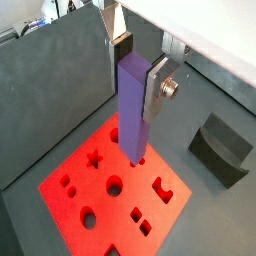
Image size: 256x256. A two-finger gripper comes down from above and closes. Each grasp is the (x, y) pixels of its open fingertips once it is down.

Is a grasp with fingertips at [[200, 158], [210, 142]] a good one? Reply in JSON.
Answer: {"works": true}

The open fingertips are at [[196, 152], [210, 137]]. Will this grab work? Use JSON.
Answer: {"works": true}

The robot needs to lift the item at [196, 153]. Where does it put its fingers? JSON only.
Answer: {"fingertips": [[185, 137], [212, 143]]}

